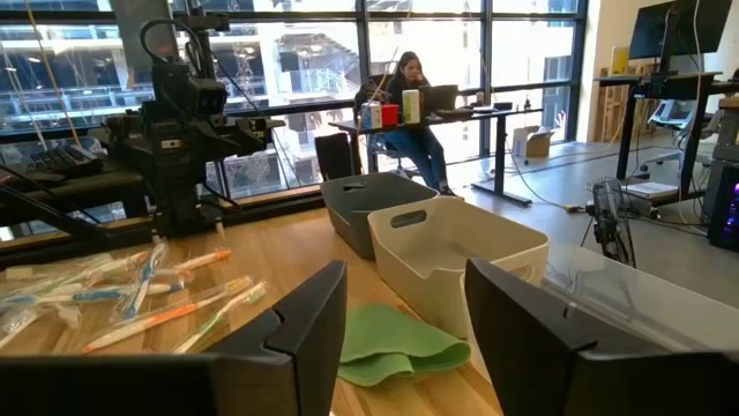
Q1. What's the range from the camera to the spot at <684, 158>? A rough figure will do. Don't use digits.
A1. Two hundred sixty-nine centimetres.

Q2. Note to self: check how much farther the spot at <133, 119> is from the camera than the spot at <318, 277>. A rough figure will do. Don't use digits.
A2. Sixty-four centimetres.

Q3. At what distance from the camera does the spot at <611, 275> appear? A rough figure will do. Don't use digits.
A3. Thirty-four centimetres.

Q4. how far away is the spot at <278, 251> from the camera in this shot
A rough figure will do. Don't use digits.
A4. Sixty centimetres.

